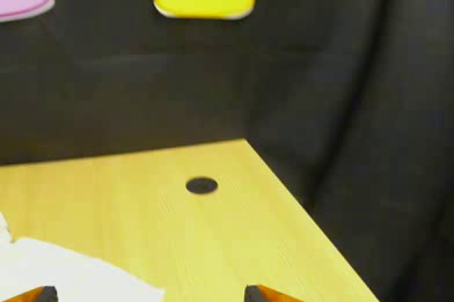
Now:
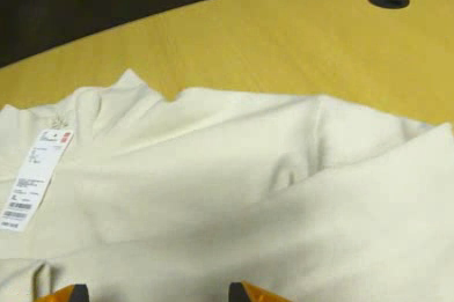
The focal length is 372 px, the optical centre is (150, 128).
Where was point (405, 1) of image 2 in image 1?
[214, 188]
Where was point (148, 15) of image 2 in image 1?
[30, 163]
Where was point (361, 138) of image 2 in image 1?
[100, 287]
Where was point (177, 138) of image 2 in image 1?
[6, 263]
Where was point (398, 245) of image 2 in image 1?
out of view
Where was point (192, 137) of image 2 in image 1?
[14, 265]
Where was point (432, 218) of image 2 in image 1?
out of view
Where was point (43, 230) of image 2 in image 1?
out of view
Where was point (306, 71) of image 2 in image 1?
[103, 235]
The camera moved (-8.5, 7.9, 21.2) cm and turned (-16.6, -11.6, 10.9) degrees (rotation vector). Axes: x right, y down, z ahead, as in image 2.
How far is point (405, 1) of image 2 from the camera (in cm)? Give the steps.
Same point in image 1: (214, 188)
Lens distortion: too large to triangulate
Depth ≈ 36.5 cm
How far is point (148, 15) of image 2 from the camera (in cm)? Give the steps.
Same point in image 1: (30, 163)
Lens distortion: too large to triangulate
Depth ≈ 49.1 cm
